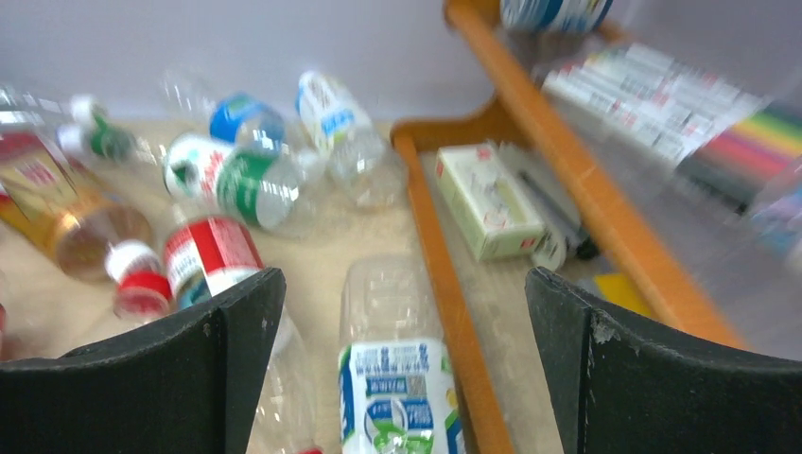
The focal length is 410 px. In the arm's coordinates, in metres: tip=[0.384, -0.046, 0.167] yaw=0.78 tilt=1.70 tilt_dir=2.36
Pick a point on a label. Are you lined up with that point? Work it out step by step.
Label: at (399, 411)
Where the gripper would land if lowered vertically: (395, 388)
Error right in the picture ≈ 0.002 m
Error up in the picture ≈ -0.012 m
Picture right, in the arm's axes = (cos(yaw), sin(yaw)) = (cos(0.78), sin(0.78)) = (0.711, 0.703)
Picture up, in the arm's axes = (-sin(yaw), cos(yaw)) = (-0.703, 0.711)
Move = error right × picture right + error up × picture up = 0.002 × (0.711, 0.703) + (-0.012) × (-0.703, 0.711) = (0.010, -0.007) m
New position = tip + move = (0.384, -0.046) + (0.010, -0.007) = (0.394, -0.053) m
Length of the move = √(0.010² + (-0.007)²) = 0.012 m
Lined up (within 0.02 m)? 0.012 < 0.02, so yes
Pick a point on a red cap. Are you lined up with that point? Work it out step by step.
Red cap: at (143, 297)
Where the gripper would land if lowered vertically: (395, 388)
Error right in the picture ≈ -0.169 m
Error up in the picture ≈ 0.067 m
Picture right, in the arm's axes = (cos(yaw), sin(yaw)) = (cos(0.78), sin(0.78)) = (0.711, 0.703)
Picture up, in the arm's axes = (-sin(yaw), cos(yaw)) = (-0.703, 0.711)
Move = error right × picture right + error up × picture up = -0.169 × (0.711, 0.703) + 0.067 × (-0.703, 0.711) = (-0.167, -0.071) m
New position = tip + move = (0.384, -0.046) + (-0.167, -0.071) = (0.217, -0.117) m
Length of the move = √((-0.167)² + (-0.071)²) = 0.181 m
Lined up (within 0.02 m)? 0.181 ≥ 0.02, so no
